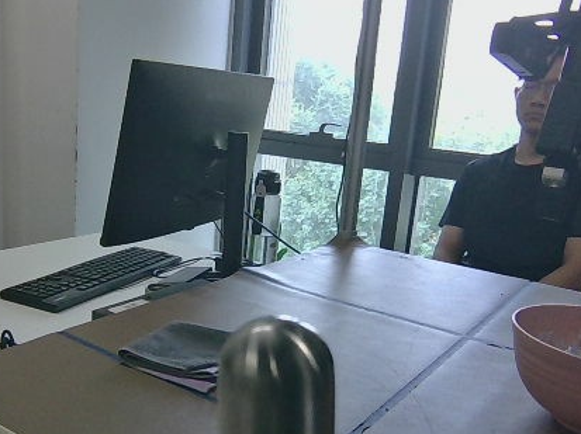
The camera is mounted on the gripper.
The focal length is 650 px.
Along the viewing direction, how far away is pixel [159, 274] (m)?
The distance from the camera to pixel [159, 274] is 1.40 m.
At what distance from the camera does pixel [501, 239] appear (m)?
The depth of pixel [501, 239] is 1.88 m.
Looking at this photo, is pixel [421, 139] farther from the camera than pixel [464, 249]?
yes
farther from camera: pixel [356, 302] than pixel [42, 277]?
no
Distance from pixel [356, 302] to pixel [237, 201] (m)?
distance from pixel [237, 201] to pixel [356, 302] is roughly 0.34 m
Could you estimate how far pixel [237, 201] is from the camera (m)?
Pixel [237, 201] has a depth from the camera of 1.26 m.
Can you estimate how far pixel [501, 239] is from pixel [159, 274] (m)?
The real-world distance between pixel [159, 274] and pixel [501, 239] is approximately 1.00 m.
